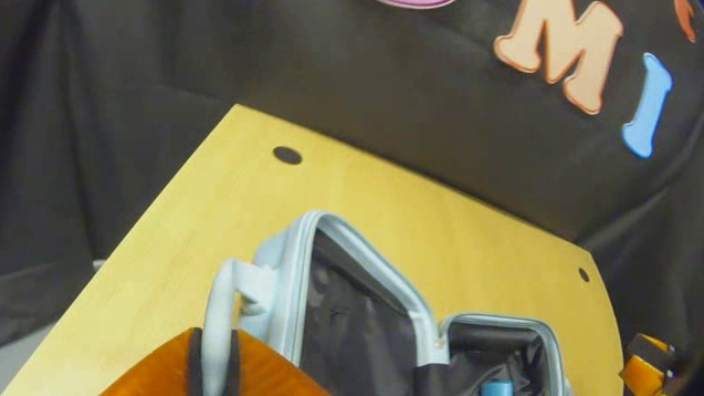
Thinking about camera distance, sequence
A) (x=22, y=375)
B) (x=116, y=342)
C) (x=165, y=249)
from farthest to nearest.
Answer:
(x=165, y=249) → (x=116, y=342) → (x=22, y=375)

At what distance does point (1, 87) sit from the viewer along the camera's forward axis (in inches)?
12.70

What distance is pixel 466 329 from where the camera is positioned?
1.215 ft

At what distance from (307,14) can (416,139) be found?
33.9cm

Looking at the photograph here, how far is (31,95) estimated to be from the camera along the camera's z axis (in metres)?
0.397

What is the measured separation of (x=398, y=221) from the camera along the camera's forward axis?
1.920 ft

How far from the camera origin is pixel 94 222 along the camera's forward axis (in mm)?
715

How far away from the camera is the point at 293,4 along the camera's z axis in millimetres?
505

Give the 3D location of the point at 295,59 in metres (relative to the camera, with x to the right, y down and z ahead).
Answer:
(-0.085, -0.278, 0.580)

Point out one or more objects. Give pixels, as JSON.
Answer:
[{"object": "suitcase", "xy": [367, 318]}]

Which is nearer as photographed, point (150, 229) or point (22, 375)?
point (22, 375)

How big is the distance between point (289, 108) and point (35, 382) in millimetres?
632

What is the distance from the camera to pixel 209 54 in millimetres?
559

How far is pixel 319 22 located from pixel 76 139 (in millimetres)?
559

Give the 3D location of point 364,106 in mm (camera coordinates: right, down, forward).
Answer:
(31, -192, 655)

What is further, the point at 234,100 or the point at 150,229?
the point at 234,100

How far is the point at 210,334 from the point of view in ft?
0.396

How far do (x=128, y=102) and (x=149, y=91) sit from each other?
0.053 meters
